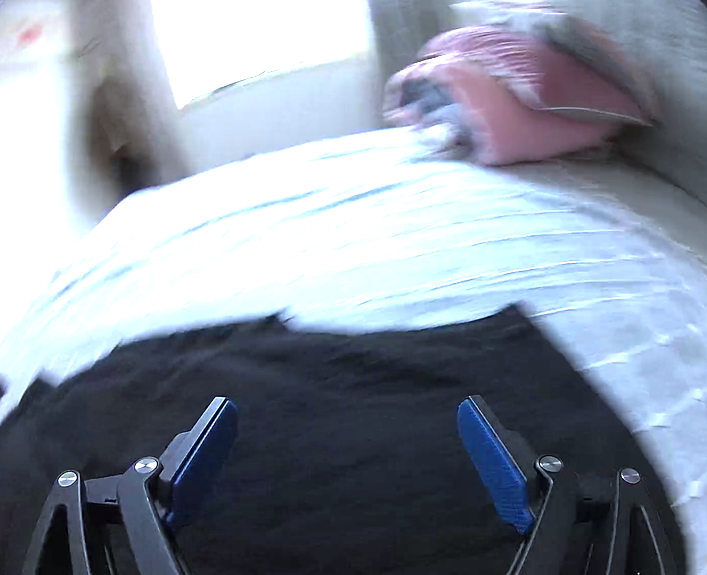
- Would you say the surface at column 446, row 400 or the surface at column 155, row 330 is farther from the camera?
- the surface at column 155, row 330
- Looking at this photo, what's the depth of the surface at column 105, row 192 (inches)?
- 69.1 inches
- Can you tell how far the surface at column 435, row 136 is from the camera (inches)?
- 29.2 inches
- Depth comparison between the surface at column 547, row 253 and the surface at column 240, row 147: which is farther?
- the surface at column 240, row 147
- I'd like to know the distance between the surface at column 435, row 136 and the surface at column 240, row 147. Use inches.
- 72.5 inches
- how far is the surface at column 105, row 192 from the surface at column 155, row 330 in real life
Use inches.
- 89.7 inches
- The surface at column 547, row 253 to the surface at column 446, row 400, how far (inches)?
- 10.2 inches
